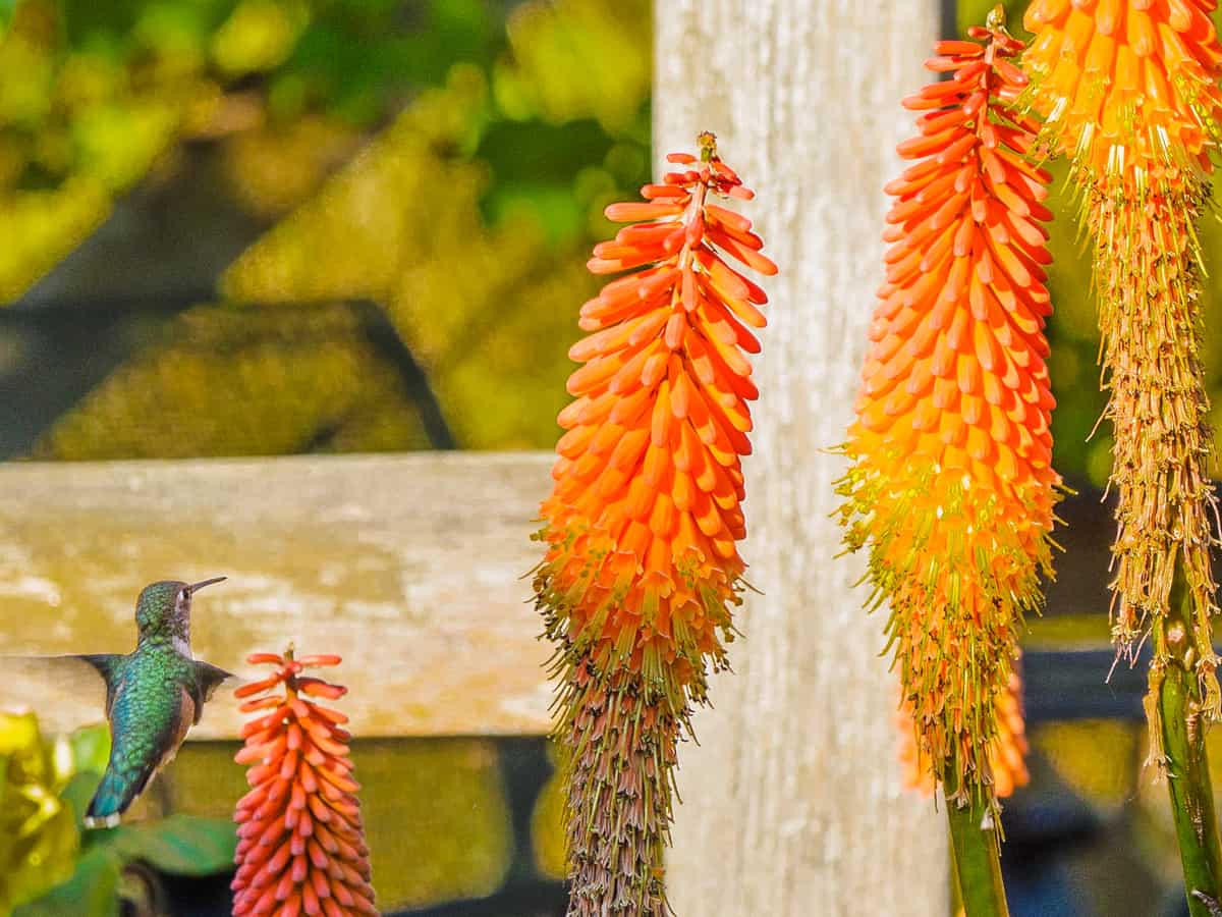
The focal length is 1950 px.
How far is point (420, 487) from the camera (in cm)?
64.3
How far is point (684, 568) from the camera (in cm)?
47.5
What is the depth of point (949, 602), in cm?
46.9
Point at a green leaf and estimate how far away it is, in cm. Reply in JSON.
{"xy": [179, 844], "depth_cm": 65.1}
